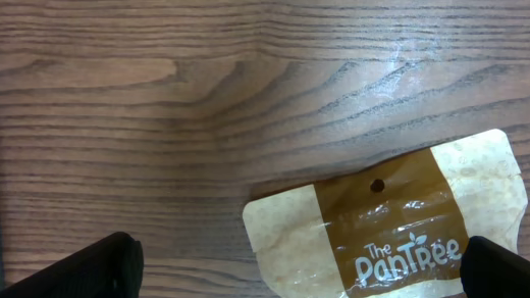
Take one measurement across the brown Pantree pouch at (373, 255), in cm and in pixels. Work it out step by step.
Actual size ~ 14.7 cm
Endpoints: (270, 287), (524, 209)
Size in the image = sqrt((524 - 270)**2 + (287 - 209)**2) = 266 px
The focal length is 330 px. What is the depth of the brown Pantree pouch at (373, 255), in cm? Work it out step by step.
Depth = focal length * actual size / size in the image = 330 * 14.7 / 266 = 18.2 cm
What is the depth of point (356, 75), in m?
0.19
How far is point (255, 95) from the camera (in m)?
0.19
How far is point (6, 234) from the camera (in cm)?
21.2
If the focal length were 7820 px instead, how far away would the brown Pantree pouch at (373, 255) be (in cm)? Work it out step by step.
Depth = focal length * actual size / size in the image = 7820 * 14.7 / 266 = 432.2 cm
